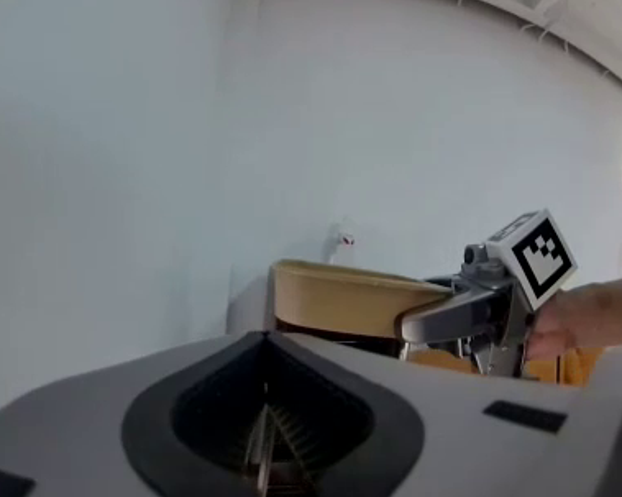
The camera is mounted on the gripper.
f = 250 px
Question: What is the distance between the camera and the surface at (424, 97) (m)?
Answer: around 1.100 m

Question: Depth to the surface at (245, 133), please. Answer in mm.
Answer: around 983 mm

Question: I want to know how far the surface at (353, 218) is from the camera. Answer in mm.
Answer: around 1083 mm

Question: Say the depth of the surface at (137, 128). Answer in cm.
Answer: around 41.6 cm

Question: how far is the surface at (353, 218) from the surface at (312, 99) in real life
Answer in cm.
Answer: around 58.2 cm

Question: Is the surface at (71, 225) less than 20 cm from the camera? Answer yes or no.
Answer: no

